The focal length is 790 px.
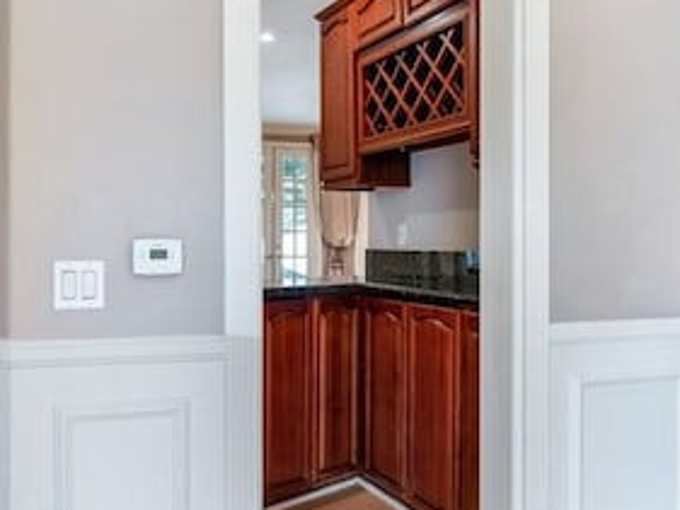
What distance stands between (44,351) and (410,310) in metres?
1.74

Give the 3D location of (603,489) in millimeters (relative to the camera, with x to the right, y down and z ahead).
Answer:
(791, 717, 2600)

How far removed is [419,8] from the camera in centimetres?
341

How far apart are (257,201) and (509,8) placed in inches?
40.4

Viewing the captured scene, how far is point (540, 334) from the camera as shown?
245 centimetres

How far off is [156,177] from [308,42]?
184 inches

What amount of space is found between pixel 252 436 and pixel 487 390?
2.78ft

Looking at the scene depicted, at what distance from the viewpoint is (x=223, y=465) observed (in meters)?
2.01

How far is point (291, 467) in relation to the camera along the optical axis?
3439 mm

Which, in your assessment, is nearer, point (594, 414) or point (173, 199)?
point (173, 199)

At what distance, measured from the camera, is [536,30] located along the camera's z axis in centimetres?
242

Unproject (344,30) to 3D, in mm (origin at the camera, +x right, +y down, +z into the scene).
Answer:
(11, -1171, 4124)

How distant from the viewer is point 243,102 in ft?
6.53

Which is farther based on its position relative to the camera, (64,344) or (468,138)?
(468,138)

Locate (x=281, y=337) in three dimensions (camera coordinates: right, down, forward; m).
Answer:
(-0.26, 0.34, 3.34)

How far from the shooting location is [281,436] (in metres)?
3.39

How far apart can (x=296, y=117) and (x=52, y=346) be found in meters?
8.64

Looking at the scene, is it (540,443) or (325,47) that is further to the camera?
(325,47)

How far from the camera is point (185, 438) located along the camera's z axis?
1967 millimetres

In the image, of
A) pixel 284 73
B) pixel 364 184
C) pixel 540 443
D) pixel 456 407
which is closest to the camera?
pixel 540 443

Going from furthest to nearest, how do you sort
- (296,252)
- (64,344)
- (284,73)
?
1. (296,252)
2. (284,73)
3. (64,344)

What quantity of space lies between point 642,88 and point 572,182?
1.33 ft

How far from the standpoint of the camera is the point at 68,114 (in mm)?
1819
